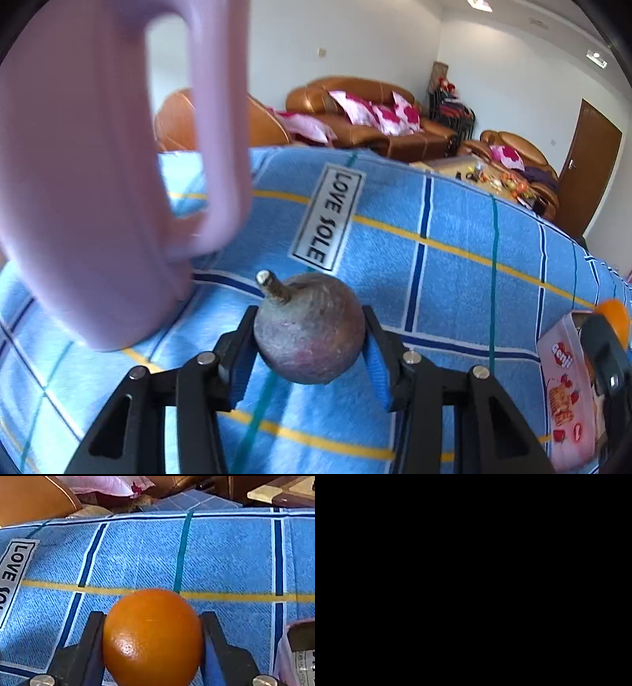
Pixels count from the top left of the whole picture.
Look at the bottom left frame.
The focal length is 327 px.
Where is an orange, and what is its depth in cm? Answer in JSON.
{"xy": [153, 643], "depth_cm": 9.8}
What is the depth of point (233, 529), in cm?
26.3
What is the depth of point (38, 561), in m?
0.288
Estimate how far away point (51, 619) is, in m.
0.247
